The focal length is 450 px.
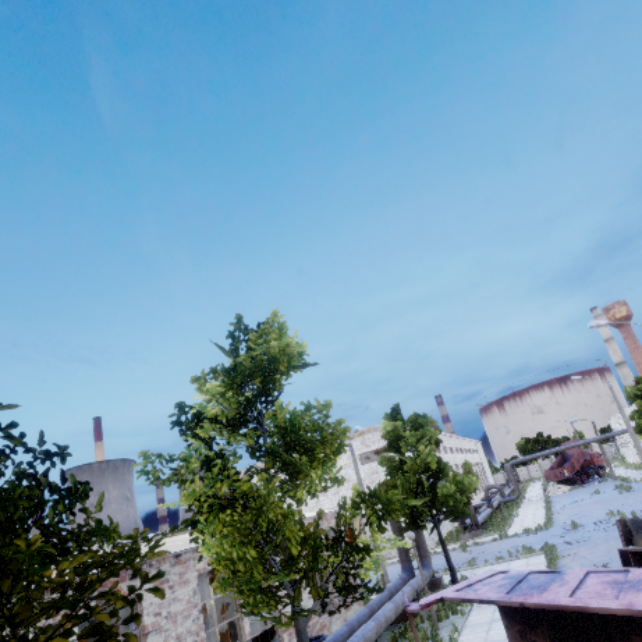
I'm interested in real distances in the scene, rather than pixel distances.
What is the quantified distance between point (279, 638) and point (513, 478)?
46118mm

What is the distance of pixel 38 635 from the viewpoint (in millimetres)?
3219

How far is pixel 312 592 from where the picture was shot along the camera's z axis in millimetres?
7926

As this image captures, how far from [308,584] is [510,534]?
31.1m

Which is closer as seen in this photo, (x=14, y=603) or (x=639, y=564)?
(x=14, y=603)

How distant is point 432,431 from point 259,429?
13.9m

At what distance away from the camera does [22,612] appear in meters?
3.21

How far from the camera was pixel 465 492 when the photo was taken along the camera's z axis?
2065 cm

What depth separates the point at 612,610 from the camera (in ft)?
14.6

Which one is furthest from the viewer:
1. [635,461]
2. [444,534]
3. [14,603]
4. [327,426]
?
[635,461]

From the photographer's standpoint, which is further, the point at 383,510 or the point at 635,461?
the point at 635,461

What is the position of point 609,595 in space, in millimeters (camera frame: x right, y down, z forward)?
(3502, 3354, 4933)

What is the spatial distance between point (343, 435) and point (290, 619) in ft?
11.4

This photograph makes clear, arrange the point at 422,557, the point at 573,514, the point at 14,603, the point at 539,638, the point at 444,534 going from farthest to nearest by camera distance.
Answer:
the point at 444,534
the point at 573,514
the point at 422,557
the point at 539,638
the point at 14,603

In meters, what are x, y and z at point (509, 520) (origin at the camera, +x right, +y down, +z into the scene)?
(17.65, 18.87, 39.26)

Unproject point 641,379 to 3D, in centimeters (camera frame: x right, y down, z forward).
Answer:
(3494, 661, 4595)

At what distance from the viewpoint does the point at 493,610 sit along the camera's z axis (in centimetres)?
1559

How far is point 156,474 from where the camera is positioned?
970cm

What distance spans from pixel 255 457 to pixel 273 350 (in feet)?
7.82

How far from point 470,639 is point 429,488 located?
7.80 metres

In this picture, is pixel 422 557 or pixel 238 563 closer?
pixel 238 563

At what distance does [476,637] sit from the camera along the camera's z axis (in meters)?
13.5

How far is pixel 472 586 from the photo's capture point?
23.4ft
